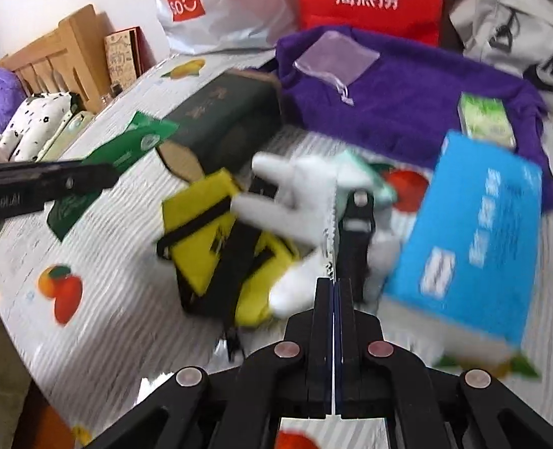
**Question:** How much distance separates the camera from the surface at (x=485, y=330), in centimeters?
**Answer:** Approximately 13.0 cm.

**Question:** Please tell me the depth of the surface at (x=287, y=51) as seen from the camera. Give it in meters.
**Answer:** Approximately 0.379 m.

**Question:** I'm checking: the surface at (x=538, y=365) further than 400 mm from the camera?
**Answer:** No.

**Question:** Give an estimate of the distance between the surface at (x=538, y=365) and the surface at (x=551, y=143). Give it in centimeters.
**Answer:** Approximately 27.4 cm.

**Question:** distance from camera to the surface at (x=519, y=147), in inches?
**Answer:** Approximately 9.2 in.

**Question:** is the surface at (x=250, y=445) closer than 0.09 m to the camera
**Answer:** Yes.

